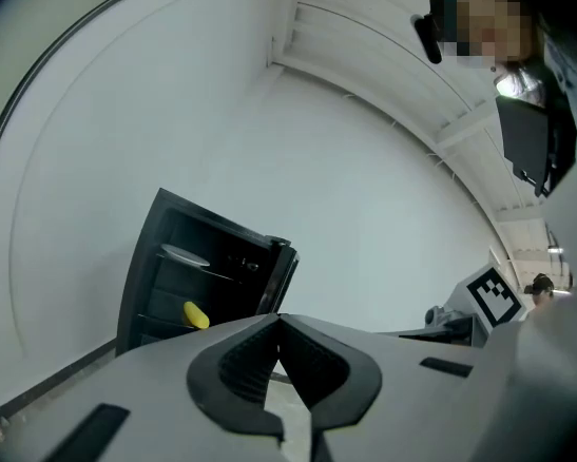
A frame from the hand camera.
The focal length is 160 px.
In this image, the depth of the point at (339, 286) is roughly 45.4 inches.
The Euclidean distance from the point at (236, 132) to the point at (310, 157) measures 24.3 inches.
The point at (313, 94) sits 50.6 inches from the camera.
